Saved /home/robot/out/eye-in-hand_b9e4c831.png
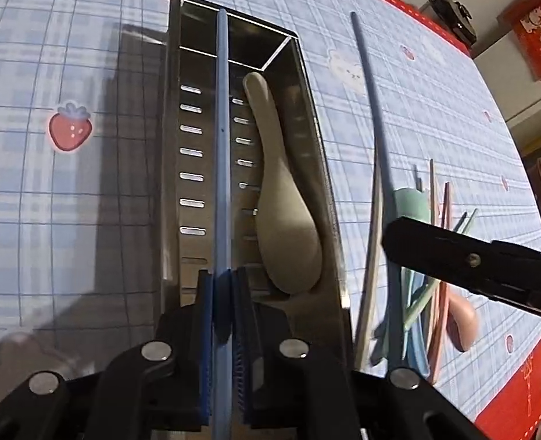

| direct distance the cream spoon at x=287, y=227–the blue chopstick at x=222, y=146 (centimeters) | 7 |
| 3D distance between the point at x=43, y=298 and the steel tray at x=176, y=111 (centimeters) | 11 |
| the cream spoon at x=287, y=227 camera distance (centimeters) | 19 |
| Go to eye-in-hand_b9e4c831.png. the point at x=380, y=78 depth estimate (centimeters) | 37 |
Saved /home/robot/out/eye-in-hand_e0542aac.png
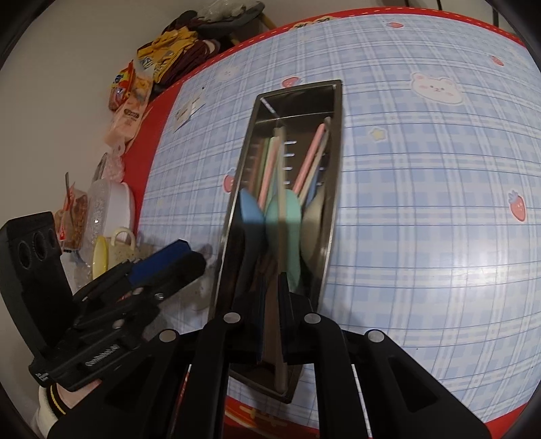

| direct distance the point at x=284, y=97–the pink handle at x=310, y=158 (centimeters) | 8 |
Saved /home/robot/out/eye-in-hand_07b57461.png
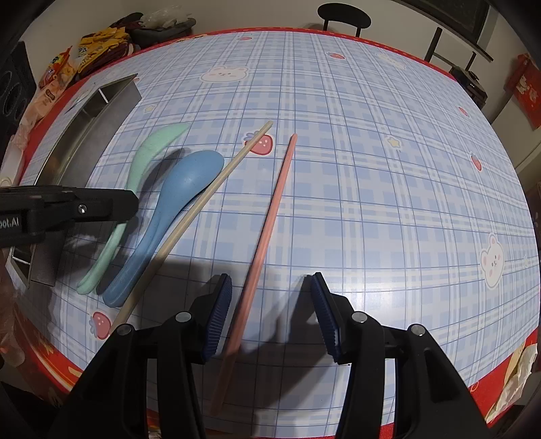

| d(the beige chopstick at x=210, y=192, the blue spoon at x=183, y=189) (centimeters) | 2 |
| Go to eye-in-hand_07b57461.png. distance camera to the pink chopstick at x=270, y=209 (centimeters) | 14 |
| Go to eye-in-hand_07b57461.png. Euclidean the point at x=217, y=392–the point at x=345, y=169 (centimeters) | 19 |
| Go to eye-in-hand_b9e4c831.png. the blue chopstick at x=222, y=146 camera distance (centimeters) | 14 |
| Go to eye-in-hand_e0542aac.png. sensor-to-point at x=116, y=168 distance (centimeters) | 44 |
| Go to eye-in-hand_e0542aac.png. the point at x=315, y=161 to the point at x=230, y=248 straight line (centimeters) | 11 |
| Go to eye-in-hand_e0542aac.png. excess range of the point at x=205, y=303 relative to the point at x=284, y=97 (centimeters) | 4 |
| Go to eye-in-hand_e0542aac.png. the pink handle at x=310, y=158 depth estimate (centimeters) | 17 |
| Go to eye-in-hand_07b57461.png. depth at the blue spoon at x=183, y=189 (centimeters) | 14 |
